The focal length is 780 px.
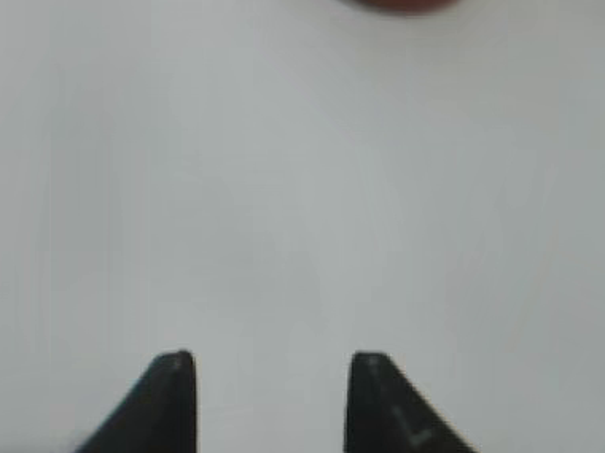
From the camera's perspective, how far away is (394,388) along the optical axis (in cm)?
10.5

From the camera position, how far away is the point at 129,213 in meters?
0.344

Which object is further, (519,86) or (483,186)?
(519,86)

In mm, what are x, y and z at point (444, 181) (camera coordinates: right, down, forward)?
(64, -20, 359)

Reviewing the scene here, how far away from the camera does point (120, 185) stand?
35.3 cm

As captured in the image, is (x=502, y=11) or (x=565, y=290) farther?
(x=502, y=11)

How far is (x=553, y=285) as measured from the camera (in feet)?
1.084

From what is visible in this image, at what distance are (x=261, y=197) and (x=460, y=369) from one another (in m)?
0.112

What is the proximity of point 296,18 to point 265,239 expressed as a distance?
0.470 feet

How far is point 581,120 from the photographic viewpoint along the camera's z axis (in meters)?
0.383

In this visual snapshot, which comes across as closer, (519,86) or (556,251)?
(556,251)

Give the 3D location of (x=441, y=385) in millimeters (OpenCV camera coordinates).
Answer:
(52, 60, 304)

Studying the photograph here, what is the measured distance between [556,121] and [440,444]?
1.042 ft

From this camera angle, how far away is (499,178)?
361mm

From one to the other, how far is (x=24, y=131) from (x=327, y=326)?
176 mm

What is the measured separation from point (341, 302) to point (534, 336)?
76 millimetres

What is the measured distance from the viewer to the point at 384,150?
36.9cm

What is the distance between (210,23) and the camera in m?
0.415

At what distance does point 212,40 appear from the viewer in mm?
408

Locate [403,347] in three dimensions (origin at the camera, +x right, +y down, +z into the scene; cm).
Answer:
(3.9, 4.7, 31.3)

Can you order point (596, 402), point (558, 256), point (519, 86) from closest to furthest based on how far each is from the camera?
point (596, 402) → point (558, 256) → point (519, 86)

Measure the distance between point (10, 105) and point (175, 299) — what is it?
0.141 m

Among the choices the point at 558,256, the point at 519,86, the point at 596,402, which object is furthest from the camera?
the point at 519,86
